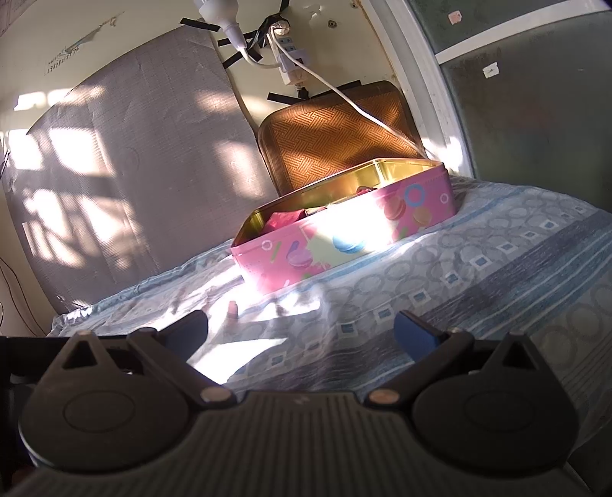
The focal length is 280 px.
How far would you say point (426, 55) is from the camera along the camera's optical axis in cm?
46.2

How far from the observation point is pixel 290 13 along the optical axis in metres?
0.533

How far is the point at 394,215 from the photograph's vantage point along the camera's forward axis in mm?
336

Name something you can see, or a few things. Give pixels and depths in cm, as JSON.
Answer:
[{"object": "tin", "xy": [344, 237], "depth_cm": 34.1}]

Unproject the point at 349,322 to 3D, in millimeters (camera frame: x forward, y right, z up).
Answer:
(235, 43, -68)

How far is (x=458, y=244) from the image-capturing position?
0.854ft

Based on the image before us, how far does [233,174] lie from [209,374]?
0.477m

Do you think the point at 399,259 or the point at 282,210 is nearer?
the point at 399,259

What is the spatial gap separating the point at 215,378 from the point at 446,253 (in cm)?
25.1

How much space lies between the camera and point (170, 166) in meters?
0.590

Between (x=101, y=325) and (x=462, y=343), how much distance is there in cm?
65.0

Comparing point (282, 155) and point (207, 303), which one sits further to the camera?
point (282, 155)

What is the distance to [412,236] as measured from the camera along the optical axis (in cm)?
33.3

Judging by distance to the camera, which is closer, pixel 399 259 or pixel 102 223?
pixel 399 259

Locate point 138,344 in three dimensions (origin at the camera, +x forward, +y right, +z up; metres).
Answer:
(0.072, -0.048, -0.031)

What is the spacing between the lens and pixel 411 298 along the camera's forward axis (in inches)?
8.98

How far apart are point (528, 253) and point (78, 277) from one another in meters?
0.931

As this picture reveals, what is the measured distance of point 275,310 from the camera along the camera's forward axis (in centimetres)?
30.1
